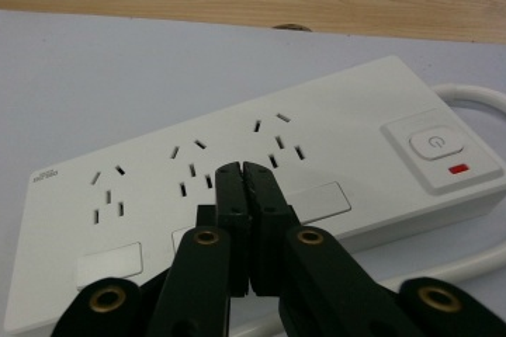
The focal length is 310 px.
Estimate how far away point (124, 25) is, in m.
0.29
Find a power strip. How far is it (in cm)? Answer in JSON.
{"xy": [387, 172], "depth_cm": 12.6}
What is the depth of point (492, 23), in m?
0.22
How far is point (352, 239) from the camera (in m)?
0.12
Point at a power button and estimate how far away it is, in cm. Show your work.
Pixel: (437, 143)
Endpoints: (413, 149), (460, 136)
Apparent size = √((460 − 413)² + (149 − 136)²) = 49 px
Physical size ≈ 2.0 cm
Distance = focal length × physical size / apparent size = 310 × 2.0 / 49 = 12.7 cm
